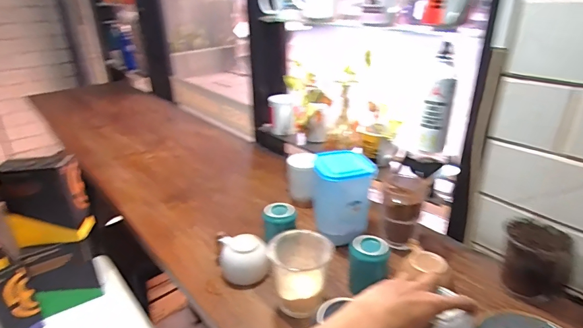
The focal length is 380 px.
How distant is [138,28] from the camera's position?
5.219ft

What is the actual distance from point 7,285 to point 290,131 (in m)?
0.669

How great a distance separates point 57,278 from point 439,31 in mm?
852

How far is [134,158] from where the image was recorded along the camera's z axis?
1.025 metres

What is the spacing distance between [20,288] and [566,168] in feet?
3.005

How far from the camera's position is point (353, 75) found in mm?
854

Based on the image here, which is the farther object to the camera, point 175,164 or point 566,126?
point 175,164

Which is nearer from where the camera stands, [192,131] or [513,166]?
[513,166]

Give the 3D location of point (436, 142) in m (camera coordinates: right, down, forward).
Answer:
(0.282, -0.042, 0.733)

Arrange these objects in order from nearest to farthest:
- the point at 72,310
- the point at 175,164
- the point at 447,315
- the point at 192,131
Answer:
the point at 447,315 < the point at 72,310 < the point at 175,164 < the point at 192,131

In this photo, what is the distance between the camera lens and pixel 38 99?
172.1cm

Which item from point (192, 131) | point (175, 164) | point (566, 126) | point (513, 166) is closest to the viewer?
point (566, 126)

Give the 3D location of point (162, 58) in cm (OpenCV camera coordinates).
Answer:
(-56.9, -46.7, 165.8)

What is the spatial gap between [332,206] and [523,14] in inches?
15.88

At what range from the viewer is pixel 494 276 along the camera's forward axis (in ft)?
2.035

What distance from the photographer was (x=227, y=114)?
140.7 centimetres

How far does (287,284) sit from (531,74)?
1.510 ft

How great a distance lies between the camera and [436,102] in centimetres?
68.0

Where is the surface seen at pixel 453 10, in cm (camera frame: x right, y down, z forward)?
(26.2, -24.9, 60.8)

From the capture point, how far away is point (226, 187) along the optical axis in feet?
2.990

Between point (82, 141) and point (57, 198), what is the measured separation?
1.718 ft

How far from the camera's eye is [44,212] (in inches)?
26.83

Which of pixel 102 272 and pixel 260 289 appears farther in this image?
pixel 102 272
